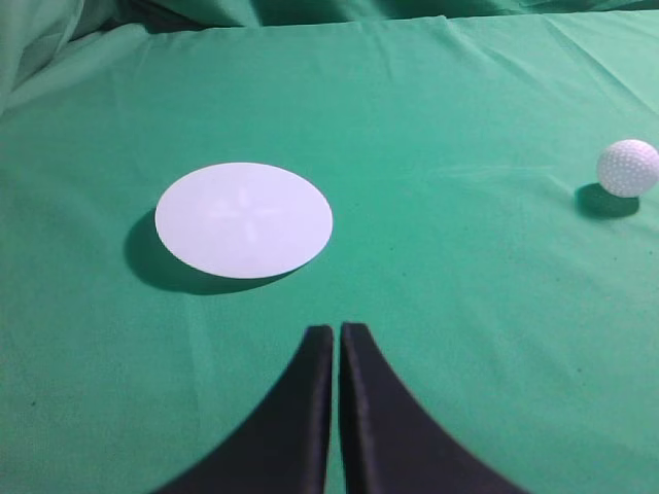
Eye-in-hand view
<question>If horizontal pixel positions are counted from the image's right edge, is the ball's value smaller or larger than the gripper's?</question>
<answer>smaller</answer>
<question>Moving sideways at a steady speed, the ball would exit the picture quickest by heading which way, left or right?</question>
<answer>right</answer>
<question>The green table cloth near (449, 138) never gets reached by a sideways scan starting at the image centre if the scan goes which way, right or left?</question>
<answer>left</answer>
